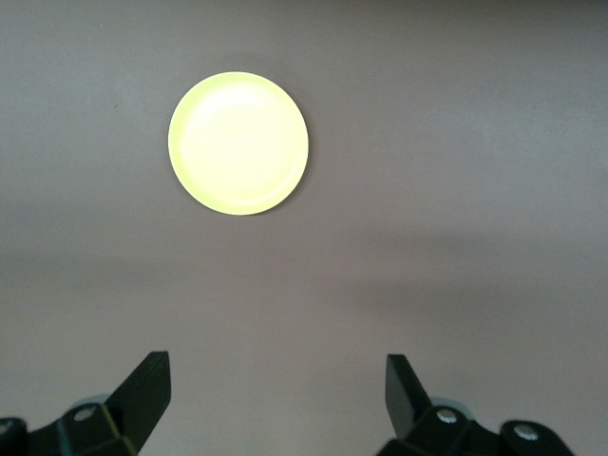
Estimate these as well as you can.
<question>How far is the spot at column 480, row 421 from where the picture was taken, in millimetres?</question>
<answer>about 584 millimetres</answer>
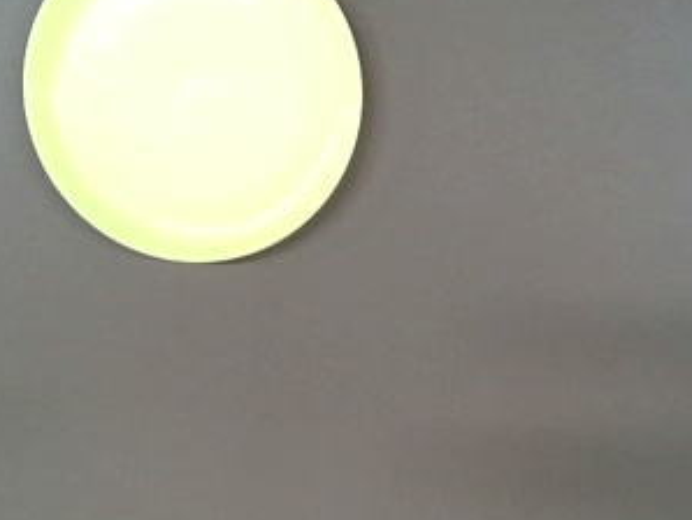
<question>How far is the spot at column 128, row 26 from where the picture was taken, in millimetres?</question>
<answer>about 505 millimetres</answer>
